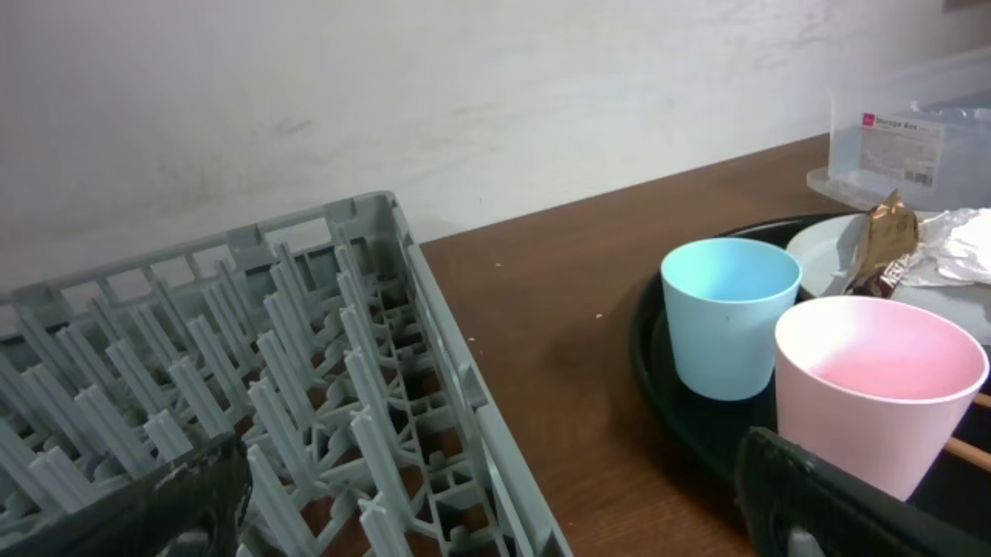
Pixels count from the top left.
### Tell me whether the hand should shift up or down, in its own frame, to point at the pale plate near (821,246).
down

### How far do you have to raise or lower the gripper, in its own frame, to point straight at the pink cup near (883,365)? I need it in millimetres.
75 down

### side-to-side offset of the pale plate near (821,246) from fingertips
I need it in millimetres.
280 to the right

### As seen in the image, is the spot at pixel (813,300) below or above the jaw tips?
above

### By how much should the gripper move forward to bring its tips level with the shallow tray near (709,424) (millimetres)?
166

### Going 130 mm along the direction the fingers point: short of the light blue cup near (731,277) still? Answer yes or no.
yes

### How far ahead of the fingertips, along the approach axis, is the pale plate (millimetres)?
330

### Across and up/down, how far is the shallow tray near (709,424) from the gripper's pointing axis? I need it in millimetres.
131 to the right, 142 down

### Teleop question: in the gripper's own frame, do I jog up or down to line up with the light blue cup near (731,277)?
down

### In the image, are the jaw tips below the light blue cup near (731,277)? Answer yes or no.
yes

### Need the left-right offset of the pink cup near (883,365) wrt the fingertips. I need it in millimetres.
193 to the right

